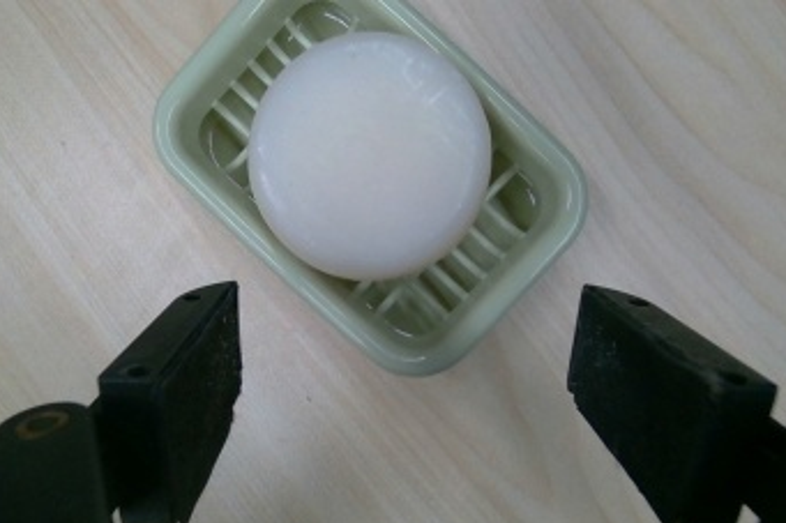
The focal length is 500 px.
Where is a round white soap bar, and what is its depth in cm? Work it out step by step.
Position in the image: (369, 148)
Edges: (282, 243), (457, 69)
Apparent size = sqrt((457 - 282)^2 + (243 - 69)^2) = 247 px
Actual size: about 6.4 cm
Depth = focal length * actual size / apparent size = 500 * 6.4 / 247 = 13.0 cm
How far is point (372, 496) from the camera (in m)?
0.19
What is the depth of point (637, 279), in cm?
17.7
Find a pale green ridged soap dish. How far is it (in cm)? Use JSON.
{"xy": [538, 226], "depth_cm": 15.1}
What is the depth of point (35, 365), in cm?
19.1
